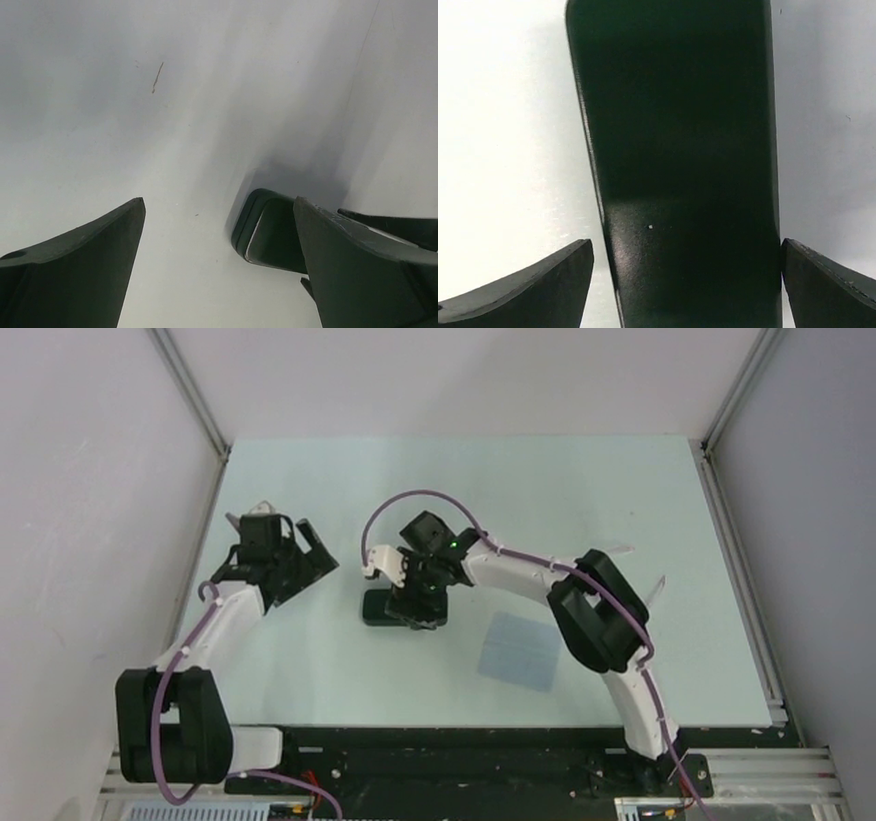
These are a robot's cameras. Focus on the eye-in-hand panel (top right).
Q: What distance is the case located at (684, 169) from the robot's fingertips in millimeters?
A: approx. 36 mm
